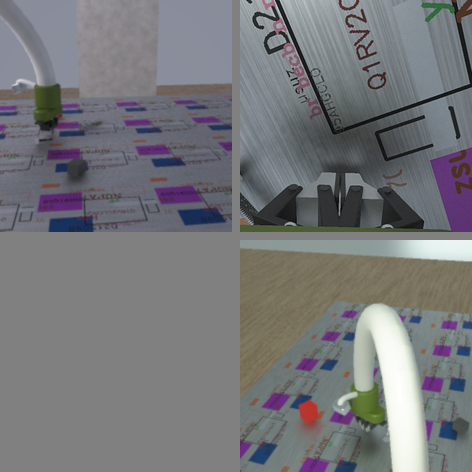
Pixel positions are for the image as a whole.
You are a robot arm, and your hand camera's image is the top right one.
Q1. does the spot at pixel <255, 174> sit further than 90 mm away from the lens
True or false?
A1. true

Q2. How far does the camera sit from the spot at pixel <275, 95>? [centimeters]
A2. About 11.7 cm from the camera.

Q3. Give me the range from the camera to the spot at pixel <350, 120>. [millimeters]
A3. It's roughly 122 mm from the lens.

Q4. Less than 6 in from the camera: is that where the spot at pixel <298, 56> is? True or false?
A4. true

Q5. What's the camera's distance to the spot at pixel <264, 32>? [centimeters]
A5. Estimated at 10.8 cm.

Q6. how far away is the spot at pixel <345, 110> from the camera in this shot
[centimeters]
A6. 12.0 cm or so.

